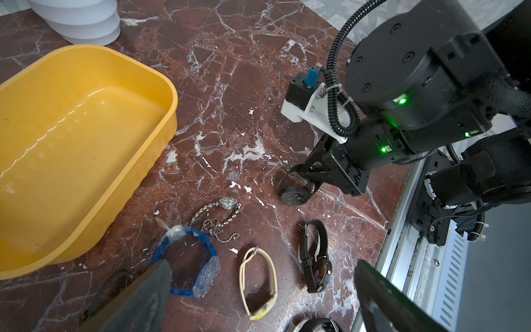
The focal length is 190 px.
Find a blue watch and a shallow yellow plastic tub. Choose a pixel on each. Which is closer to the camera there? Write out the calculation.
Blue watch: pixel (176, 233), depth ~ 22.7 cm
Shallow yellow plastic tub: pixel (89, 120), depth ~ 26.7 cm
Compare the depths: 22.7 < 26.7
Closer to the camera: blue watch
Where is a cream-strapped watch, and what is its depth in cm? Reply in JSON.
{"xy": [259, 314], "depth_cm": 20.5}
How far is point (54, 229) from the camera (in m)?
0.212
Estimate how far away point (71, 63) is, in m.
0.245
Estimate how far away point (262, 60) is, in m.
0.413
